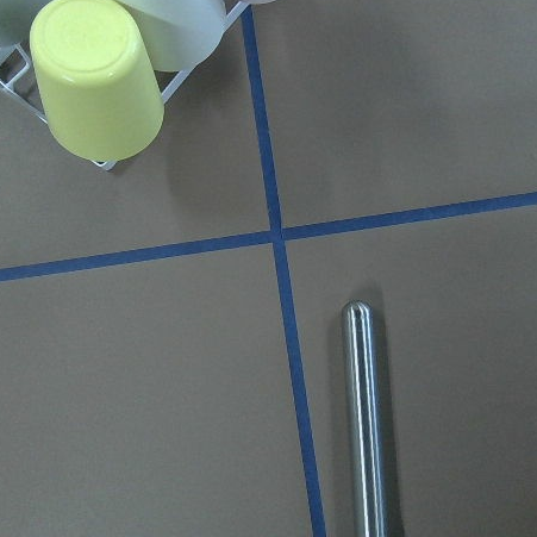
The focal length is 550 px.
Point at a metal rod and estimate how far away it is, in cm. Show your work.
Position in the image: (357, 316)
Edges: (350, 420), (378, 418)
Apparent size = √((378 − 350)² + (420 − 418)²) = 28 px
Actual size ≈ 2.1 cm
Distance = focal length × actual size / apparent size = 550 × 2.1 / 28 = 41.2 cm
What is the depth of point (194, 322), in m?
0.436
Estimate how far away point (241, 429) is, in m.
0.428
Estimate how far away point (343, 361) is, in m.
0.428
